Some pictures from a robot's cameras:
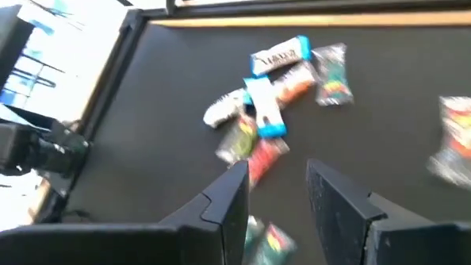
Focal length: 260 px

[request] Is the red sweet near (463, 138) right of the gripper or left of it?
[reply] right
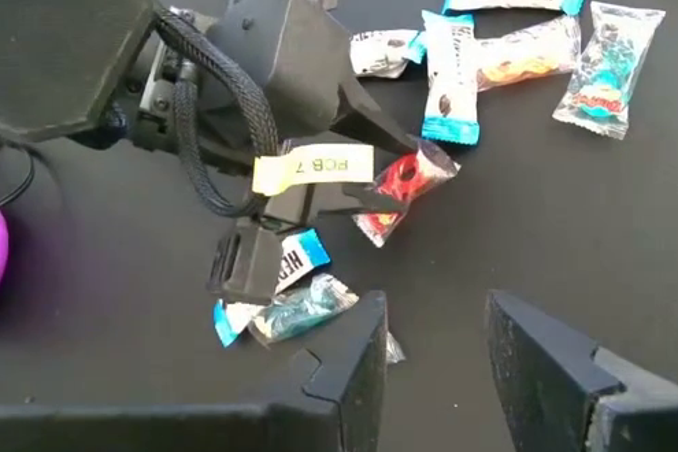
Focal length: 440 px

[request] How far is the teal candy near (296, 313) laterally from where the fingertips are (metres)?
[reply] left 0.076 m
